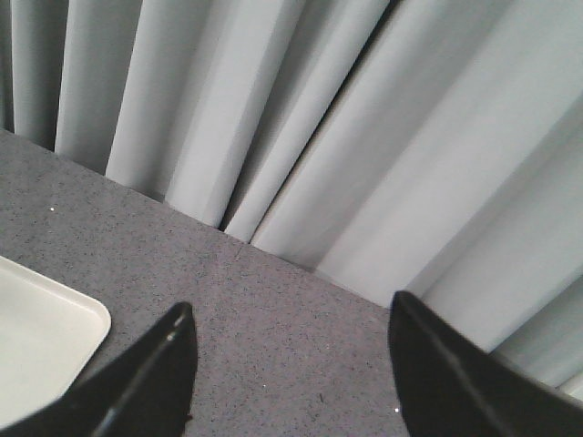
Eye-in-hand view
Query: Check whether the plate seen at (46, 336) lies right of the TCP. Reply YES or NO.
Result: NO
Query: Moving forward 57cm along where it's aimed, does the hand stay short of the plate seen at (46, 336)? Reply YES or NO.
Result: NO
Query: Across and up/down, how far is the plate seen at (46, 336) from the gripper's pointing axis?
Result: 25.2cm to the left, then 21.3cm down
